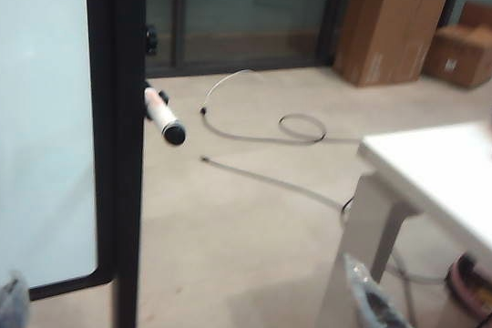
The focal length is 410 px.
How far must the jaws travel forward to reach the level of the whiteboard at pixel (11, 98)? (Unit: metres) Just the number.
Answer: 0.186
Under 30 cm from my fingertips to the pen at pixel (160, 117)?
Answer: Yes.
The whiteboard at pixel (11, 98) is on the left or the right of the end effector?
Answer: left
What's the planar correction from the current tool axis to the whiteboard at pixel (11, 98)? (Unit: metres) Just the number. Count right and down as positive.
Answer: -0.140, 0.052
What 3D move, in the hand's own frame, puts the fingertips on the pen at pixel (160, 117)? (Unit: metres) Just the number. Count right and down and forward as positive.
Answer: -0.040, 0.067, 0.189
